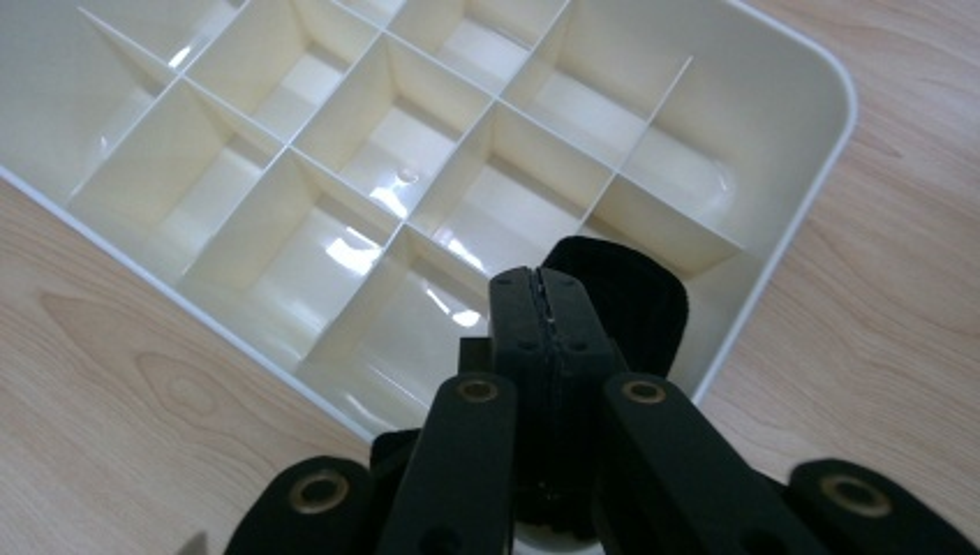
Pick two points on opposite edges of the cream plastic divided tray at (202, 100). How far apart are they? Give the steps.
Actual size: about 24.7 cm
Edges: (63, 219), (800, 219)
Size in pixels = 800 - 63 = 737 px
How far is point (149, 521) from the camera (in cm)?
21.6
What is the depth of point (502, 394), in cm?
7.0
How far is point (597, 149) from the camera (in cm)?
25.5
